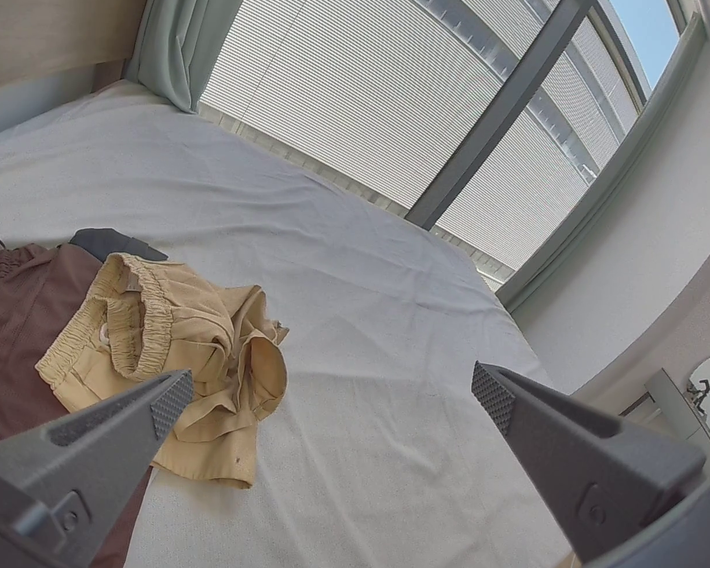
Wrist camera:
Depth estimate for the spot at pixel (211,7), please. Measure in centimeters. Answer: 68 centimeters
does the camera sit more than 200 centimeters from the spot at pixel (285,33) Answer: no
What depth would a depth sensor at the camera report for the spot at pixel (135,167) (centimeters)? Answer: 55 centimeters
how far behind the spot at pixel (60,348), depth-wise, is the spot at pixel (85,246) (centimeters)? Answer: 10 centimeters
